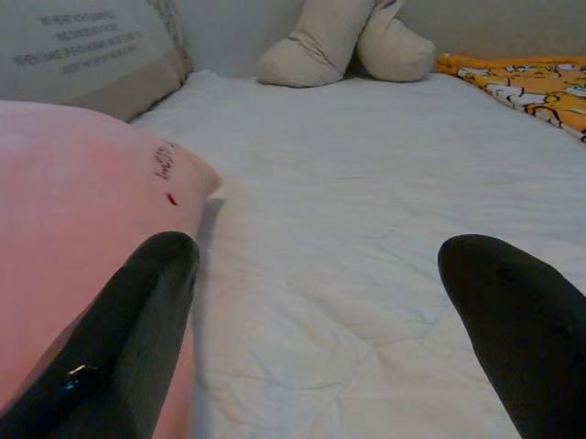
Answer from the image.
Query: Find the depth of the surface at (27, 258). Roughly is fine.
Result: 0.18 m
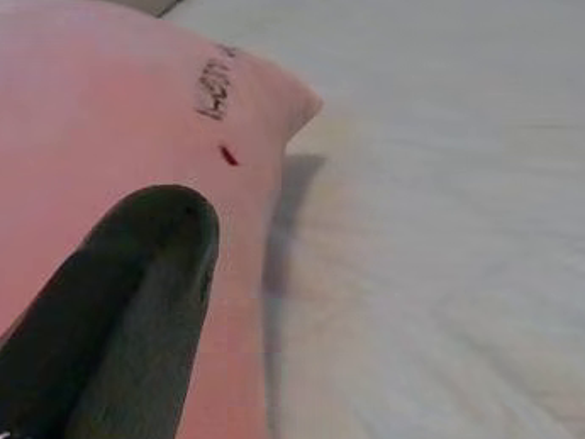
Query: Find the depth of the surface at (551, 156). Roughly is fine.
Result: 0.45 m
